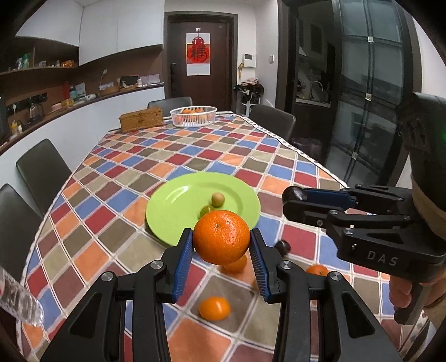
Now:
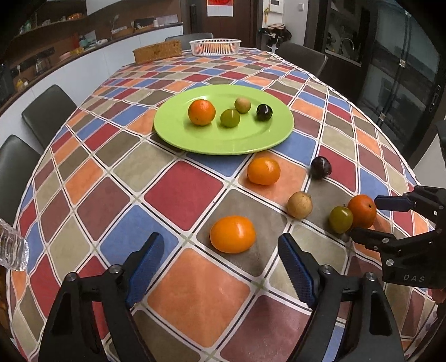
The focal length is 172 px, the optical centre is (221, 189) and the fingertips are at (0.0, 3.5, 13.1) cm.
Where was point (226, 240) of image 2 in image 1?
[211, 312]
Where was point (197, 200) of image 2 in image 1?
[187, 284]
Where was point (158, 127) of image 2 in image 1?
[150, 223]
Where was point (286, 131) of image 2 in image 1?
[254, 219]
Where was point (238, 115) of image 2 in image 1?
[214, 210]
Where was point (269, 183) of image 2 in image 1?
[239, 268]
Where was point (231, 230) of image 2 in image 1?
[213, 306]
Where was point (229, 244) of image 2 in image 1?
[213, 314]
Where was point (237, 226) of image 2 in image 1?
[217, 303]
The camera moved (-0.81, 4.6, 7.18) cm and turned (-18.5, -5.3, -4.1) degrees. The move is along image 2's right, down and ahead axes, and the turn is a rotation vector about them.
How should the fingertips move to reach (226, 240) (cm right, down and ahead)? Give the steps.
In image 1: (211, 312)
Lens distortion: too large to triangulate
Depth by eye ~ 12.8 cm
Right of the camera = (x - centre x) * depth / focal length = (226 - 221) * 12.8 / 172 = 0.4 cm
Down from the camera = (y - centre y) * depth / focal length = (240 - 189) * 12.8 / 172 = 3.8 cm
Offset = (right, down, depth) - fingertips = (0.4, 3.8, 12.8) - (0.0, 3.5, 13.1) = (0.4, 0.3, -0.3) cm
Between the fingers? yes
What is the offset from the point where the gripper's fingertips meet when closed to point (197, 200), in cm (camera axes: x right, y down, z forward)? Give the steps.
In image 1: (187, 284)
Lens distortion: too large to triangulate
Depth by eye ~ 17.5 cm
Right of the camera = (x - centre x) * depth / focal length = (197 - 221) * 17.5 / 172 = -2.4 cm
Down from the camera = (y - centre y) * depth / focal length = (200 - 189) * 17.5 / 172 = 1.1 cm
Offset = (right, down, depth) - fingertips = (-2.4, 1.1, 17.5) - (0.0, 3.5, 13.1) = (-2.4, -2.4, 4.4) cm
Between the fingers? no
